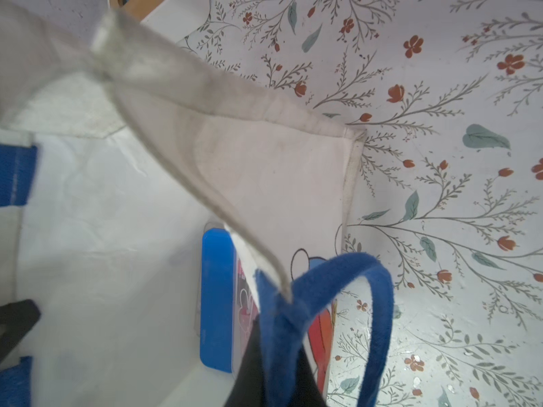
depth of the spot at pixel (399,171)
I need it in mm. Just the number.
226
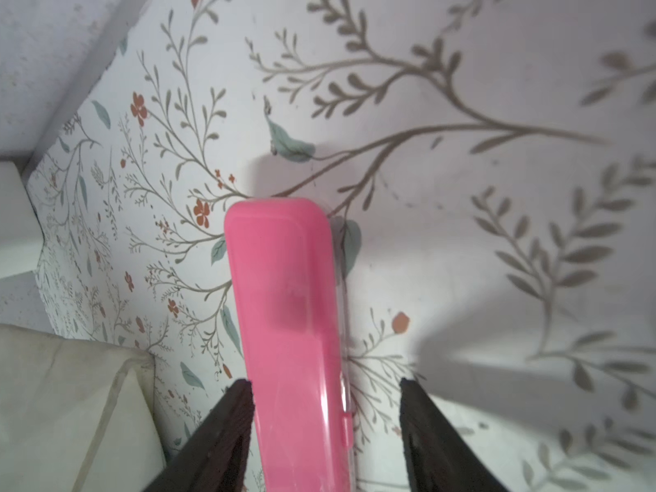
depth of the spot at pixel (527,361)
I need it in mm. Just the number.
79
